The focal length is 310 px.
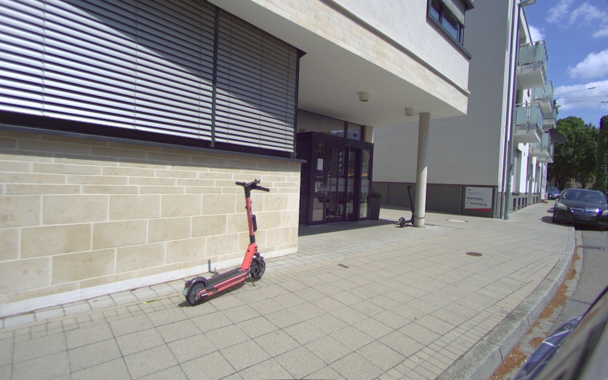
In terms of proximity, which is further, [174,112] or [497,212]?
[497,212]

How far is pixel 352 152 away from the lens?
1009 centimetres

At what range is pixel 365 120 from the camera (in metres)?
11.3

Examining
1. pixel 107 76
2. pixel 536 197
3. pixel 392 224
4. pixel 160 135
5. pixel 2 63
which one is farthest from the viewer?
pixel 536 197

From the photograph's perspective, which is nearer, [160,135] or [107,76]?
[107,76]

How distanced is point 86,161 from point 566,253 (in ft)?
29.1

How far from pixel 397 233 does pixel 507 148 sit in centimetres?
969

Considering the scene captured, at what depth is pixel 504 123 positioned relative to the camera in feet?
43.5

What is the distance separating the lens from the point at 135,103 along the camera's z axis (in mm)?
3398

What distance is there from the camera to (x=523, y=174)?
61.5ft

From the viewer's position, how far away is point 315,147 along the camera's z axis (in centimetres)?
839

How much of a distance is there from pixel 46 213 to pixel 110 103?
1.18 meters

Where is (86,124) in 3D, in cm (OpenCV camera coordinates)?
(-213, -59, 314)

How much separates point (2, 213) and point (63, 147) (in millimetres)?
697

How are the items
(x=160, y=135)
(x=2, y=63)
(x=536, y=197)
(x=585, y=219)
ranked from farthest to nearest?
(x=536, y=197)
(x=585, y=219)
(x=160, y=135)
(x=2, y=63)

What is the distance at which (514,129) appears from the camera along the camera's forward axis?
513 inches

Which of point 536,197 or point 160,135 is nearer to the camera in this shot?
point 160,135

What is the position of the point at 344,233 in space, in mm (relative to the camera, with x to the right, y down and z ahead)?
(1049, 1080, 7437)

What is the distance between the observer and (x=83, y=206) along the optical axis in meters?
3.05

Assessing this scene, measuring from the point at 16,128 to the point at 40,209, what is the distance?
2.26 ft

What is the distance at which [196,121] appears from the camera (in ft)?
12.9

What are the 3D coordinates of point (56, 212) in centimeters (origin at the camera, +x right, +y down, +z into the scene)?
(-222, 23, 287)

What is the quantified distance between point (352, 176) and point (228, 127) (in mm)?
6279
